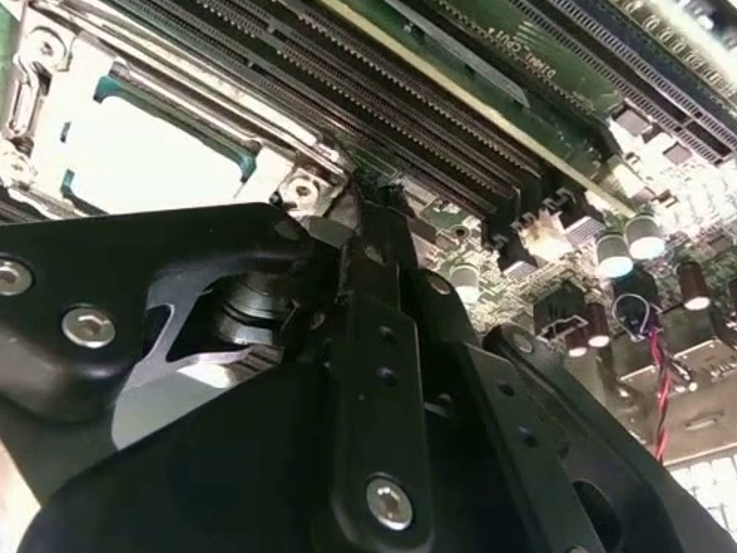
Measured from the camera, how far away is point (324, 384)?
84 mm

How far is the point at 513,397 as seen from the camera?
92 mm

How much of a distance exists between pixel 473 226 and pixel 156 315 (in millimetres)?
97

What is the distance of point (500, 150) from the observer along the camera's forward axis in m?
0.141

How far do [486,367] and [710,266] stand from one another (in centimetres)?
10.2

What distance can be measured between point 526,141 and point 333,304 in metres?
0.055

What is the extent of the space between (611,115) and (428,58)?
45 mm

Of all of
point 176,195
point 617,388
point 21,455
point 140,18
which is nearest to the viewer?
point 21,455

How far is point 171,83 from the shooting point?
134mm

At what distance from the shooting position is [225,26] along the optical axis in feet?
0.404

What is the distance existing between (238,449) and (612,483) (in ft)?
0.199

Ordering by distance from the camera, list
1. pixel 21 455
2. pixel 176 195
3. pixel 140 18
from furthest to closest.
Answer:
1. pixel 176 195
2. pixel 140 18
3. pixel 21 455

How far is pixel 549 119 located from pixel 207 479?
0.339 ft

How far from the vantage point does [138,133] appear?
0.141 metres

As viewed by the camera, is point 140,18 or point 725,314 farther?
point 725,314

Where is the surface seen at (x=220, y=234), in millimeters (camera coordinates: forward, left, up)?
(98, 25, 7)

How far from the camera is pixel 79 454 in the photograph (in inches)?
2.61

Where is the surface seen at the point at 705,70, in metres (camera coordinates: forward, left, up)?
(0.122, -0.069, 0.042)

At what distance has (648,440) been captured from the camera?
0.184 metres

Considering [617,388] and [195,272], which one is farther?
[617,388]

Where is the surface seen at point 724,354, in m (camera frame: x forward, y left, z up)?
(0.169, -0.097, -0.021)

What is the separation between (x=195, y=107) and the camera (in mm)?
138

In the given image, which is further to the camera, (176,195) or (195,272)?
(176,195)
